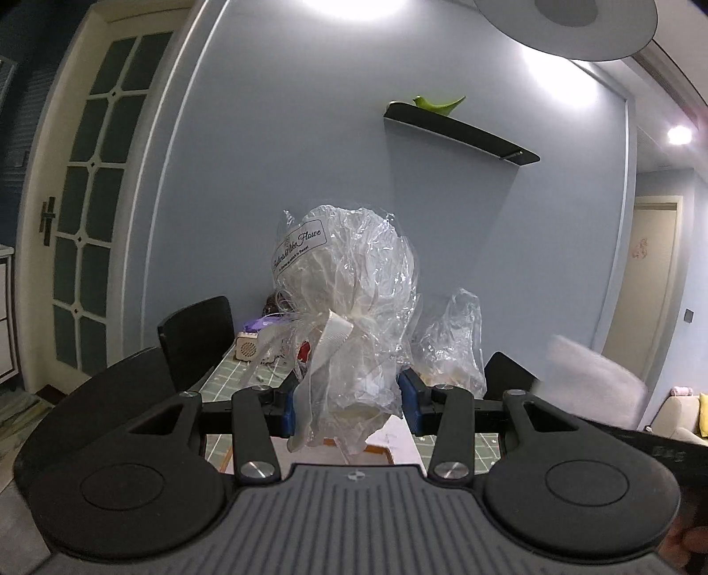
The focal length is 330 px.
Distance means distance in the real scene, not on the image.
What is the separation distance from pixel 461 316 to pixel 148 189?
125.2cm

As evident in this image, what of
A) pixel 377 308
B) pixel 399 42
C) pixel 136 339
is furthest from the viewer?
pixel 136 339

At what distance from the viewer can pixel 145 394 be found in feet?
1.552

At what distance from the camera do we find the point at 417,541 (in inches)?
1.76

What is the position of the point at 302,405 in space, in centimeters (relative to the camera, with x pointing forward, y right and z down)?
(11.7, -1.9, 4.1)

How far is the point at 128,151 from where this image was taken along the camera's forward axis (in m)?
1.094

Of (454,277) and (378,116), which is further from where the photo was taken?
(454,277)

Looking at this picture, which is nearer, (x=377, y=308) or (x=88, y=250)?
(x=377, y=308)

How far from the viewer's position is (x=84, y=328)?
1.220 metres

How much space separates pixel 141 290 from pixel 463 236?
125.8 centimetres

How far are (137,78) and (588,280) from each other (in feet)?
7.622

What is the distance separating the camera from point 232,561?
38 millimetres

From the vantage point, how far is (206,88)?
3.239ft

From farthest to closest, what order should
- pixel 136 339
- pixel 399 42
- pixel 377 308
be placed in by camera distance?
pixel 136 339 > pixel 399 42 > pixel 377 308

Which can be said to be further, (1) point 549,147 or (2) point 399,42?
(1) point 549,147

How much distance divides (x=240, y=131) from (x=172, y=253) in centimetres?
51.1

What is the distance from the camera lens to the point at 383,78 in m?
1.044

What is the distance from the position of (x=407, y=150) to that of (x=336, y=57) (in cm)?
46.5

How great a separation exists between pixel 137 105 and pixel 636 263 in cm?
354.2

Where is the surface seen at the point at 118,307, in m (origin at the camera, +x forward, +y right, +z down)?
(1.096, -0.963, 0.053)

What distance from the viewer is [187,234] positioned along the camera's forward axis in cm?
108.3

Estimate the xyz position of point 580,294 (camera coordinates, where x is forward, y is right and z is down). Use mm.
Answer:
(1276, 1048, 3)

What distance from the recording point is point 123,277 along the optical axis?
107.2 centimetres
